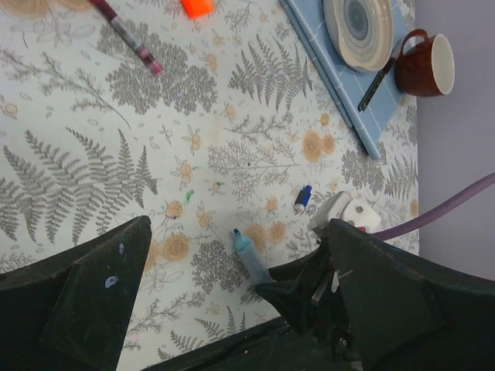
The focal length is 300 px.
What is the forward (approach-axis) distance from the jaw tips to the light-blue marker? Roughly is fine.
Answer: 0.09 meters forward.
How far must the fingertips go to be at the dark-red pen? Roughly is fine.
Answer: The fingertips are 0.24 meters from the dark-red pen.
